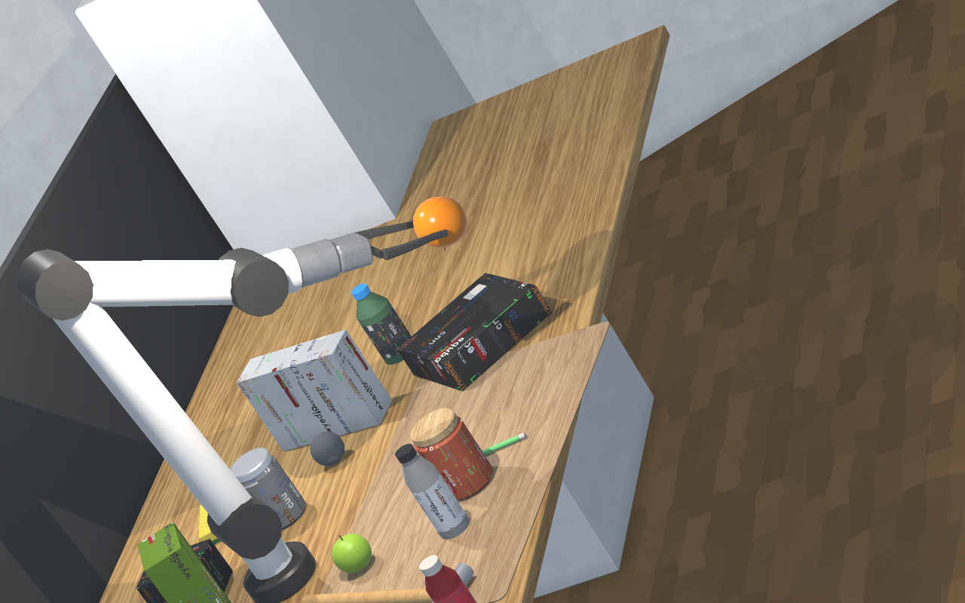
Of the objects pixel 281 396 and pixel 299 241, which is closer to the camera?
pixel 281 396

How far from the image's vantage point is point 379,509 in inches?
165.41

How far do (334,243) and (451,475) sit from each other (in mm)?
395

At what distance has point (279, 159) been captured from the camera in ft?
16.727

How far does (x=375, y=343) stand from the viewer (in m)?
4.596

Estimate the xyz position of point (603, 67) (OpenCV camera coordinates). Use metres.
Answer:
(0.235, -0.454, 5.210)

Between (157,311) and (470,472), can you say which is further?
(157,311)

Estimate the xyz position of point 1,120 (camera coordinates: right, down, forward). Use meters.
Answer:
(-1.198, -0.451, 6.683)

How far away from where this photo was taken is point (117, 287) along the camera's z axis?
392.1 centimetres

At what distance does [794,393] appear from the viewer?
225.36 inches

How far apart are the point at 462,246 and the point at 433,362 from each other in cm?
50.2

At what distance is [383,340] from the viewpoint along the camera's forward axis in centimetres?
458.3

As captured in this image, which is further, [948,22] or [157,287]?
[948,22]

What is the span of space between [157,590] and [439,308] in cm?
76.9

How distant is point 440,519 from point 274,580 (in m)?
0.303

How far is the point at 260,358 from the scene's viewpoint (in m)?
4.515

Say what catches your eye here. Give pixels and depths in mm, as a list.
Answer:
- bottle [380,323]: 4568 mm

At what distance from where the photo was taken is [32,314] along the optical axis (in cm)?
455.8
